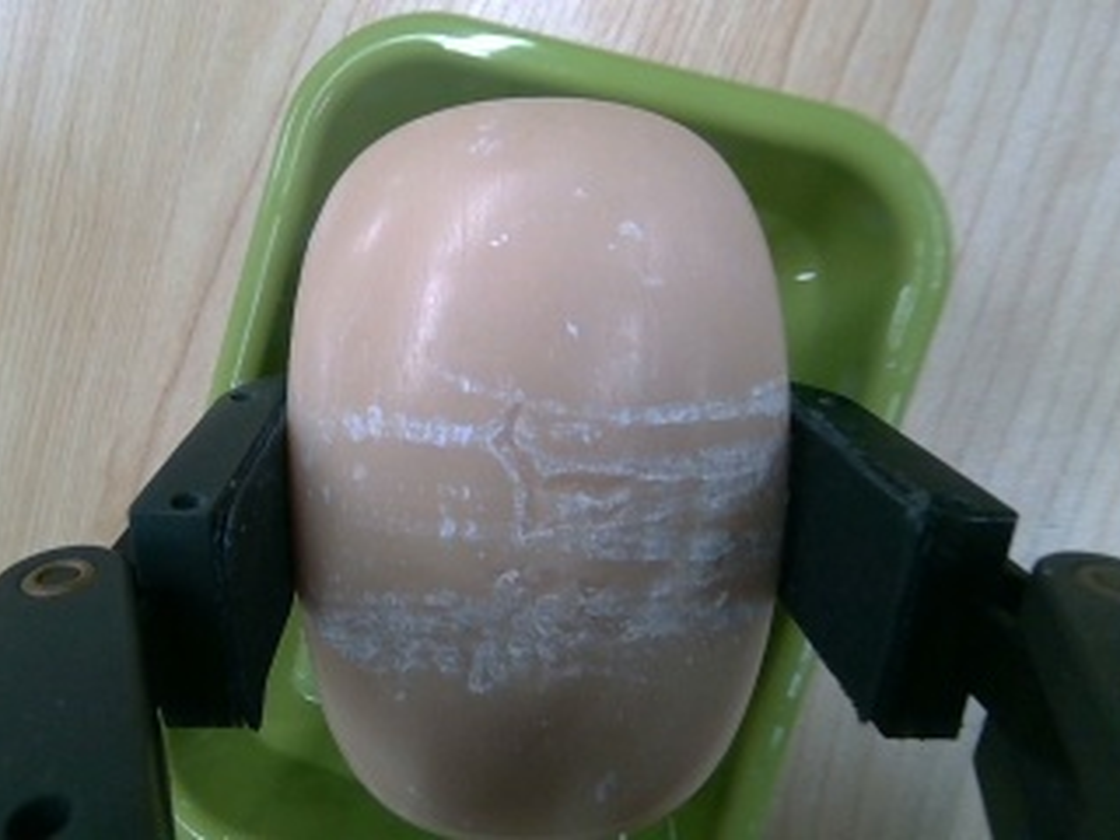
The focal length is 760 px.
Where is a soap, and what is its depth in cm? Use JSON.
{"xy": [533, 435], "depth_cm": 6.7}
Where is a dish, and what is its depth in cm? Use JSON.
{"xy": [866, 225], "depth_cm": 10.0}
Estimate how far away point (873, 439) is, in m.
0.077
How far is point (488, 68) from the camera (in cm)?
10.2
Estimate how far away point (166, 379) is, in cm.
14.5
